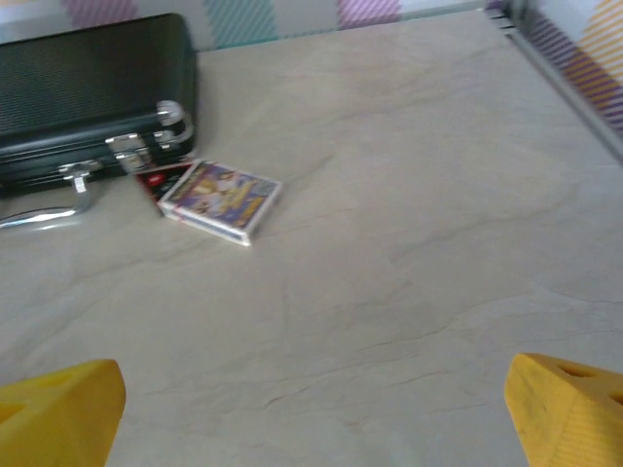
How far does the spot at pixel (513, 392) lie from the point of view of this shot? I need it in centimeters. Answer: 9.0 centimetres
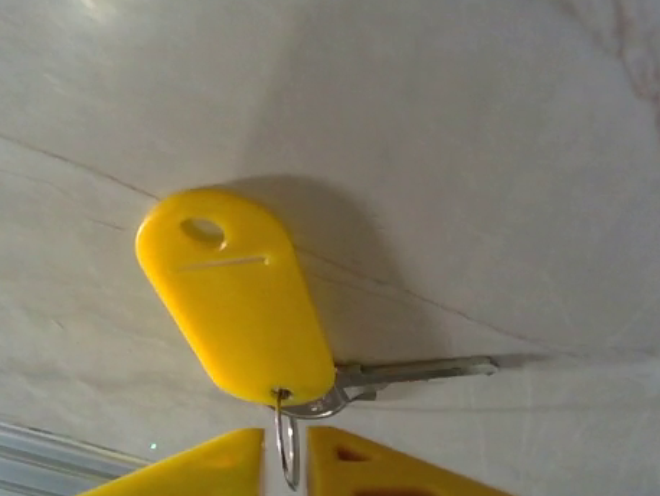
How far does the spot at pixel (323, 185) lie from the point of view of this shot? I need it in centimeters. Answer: 7.0 centimetres
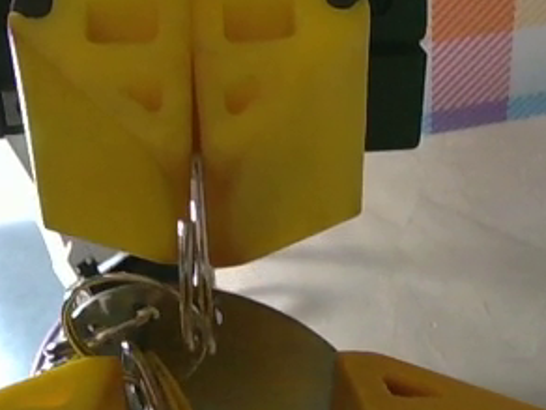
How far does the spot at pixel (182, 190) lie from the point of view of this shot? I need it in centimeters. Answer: 8.6 centimetres
